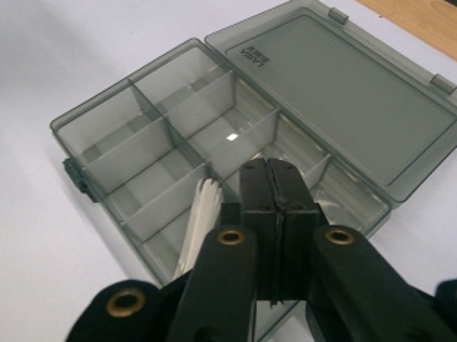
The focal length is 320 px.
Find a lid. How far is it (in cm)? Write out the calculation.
Pixel: (386, 113)
Edge pixels: (266, 12), (443, 159)
Apparent size = √((443 - 266)² + (159 - 12)²) = 230 px
True size ≈ 21.1 cm
Distance from the camera = focal length · true size / apparent size = 320 · 21.1 / 230 = 29.4 cm
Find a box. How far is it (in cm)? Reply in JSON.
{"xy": [294, 91], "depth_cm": 28.1}
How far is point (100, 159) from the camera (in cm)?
21.0
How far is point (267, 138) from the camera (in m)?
0.245
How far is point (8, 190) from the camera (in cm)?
24.6
